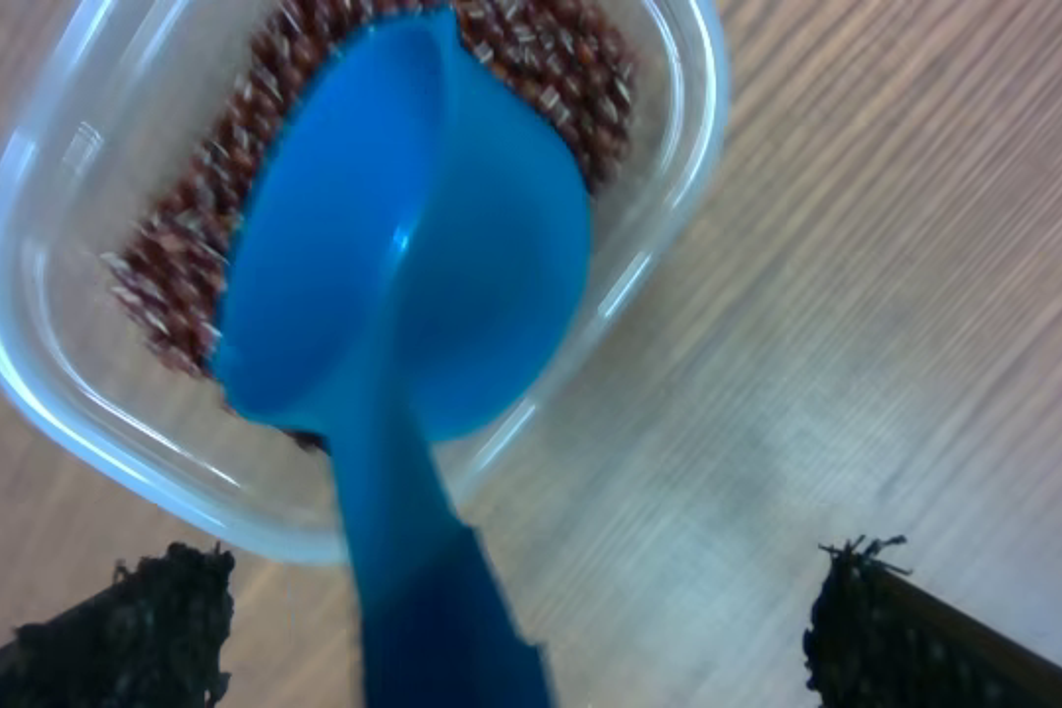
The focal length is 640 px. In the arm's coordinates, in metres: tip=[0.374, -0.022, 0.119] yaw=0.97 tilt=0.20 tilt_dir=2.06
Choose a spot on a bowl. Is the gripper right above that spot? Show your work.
Bowl: pixel (144, 65)
Where the gripper would land: (497, 362)
Gap right in the picture: about -0.102 m
Gap up in the picture: about 0.092 m
Picture right, in the arm's axes = (cos(yaw), sin(yaw)) = (cos(0.97), sin(0.97)) = (0.565, 0.825)
Picture up, in the arm's axes = (-sin(yaw), cos(yaw)) = (-0.825, 0.565)
Move = gap right * picture right + gap up * picture up = -0.102 * (0.565, 0.825) + 0.092 * (-0.825, 0.565) = (-0.134, -0.032) m
New position = tip + move = (0.374, -0.022) + (-0.134, -0.032) = (0.240, -0.054) m
Length of the move = sqrt((-0.134)^2 + (-0.032)^2) = 0.138 m
Lined up (within 0.02 m)? 0.138 >= 0.02, so no
